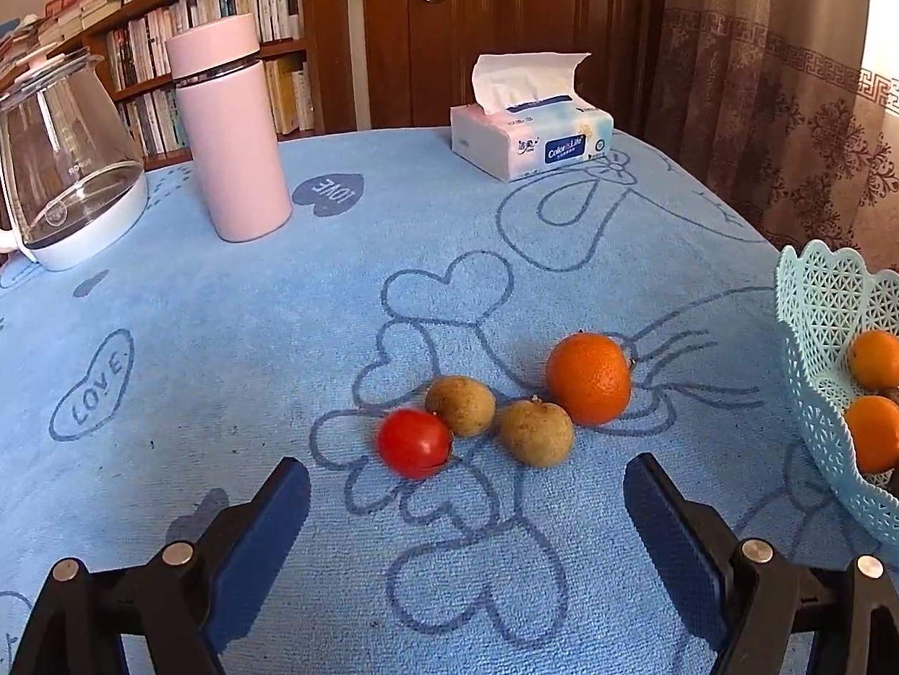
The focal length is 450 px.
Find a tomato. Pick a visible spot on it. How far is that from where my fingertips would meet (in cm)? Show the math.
Where the fingertips would meet: at (466, 454), depth ≈ 13.1 cm
Tomato: at (414, 442), depth ≈ 15.7 cm
Forward = object depth - fingertip depth = 15.7 - 13.1 = 2.6 cm
Right of the fingertips ≈ -1.9 cm
Down from the fingertips ≈ 0.3 cm
Straight-line distance = √(forward² + right² + down²) = √(2.6² + (-1.9)² + 0.3²) = 3.2 cm
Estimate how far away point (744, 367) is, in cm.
20.7
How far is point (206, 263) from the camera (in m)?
0.27
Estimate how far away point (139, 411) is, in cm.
18.2
